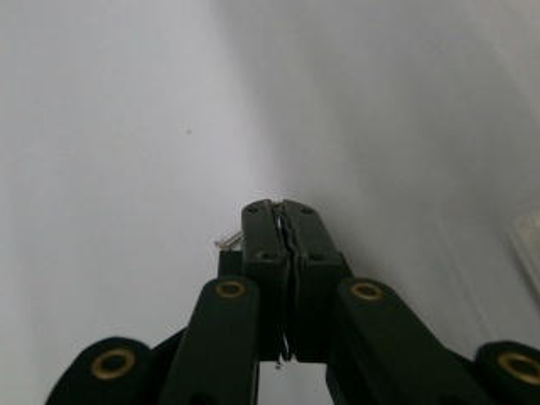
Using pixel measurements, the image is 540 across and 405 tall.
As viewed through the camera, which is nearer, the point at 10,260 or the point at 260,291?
the point at 260,291

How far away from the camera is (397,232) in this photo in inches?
4.86

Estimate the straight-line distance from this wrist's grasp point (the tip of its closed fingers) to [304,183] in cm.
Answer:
2.6

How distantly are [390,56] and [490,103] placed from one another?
38mm

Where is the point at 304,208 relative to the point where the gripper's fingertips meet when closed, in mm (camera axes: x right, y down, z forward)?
(12, -7, 4)

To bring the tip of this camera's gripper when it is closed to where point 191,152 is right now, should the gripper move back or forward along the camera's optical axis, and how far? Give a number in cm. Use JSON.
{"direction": "forward", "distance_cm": 2.4}

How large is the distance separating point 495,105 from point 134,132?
5.15 inches

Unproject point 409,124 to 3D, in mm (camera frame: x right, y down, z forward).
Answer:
(48, -27, 133)

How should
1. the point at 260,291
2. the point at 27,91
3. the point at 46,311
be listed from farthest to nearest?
1. the point at 27,91
2. the point at 46,311
3. the point at 260,291

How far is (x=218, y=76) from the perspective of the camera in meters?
0.144

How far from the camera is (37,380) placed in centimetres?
11.9

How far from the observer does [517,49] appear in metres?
0.137

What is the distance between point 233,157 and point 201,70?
1.61 inches

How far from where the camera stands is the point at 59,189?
0.449 ft

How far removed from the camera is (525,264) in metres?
0.118

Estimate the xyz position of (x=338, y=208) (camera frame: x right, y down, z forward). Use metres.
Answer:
(0.023, 0.002, 0.127)

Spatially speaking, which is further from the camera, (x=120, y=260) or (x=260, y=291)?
(x=120, y=260)

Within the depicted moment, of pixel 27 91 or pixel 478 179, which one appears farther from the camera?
pixel 27 91

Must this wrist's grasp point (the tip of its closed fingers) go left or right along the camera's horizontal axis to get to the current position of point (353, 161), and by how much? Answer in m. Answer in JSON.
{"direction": "right", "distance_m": 0.030}

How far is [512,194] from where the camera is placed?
4.87 inches

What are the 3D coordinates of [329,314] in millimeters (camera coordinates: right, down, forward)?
(12, 23, 75)

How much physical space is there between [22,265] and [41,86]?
0.077 meters

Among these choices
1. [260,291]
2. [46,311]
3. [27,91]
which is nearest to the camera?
[260,291]

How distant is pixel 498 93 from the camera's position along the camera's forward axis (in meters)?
0.133

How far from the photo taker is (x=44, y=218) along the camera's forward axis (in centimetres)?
13.4

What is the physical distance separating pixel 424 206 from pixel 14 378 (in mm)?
153

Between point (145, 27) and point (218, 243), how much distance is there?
10.0 cm
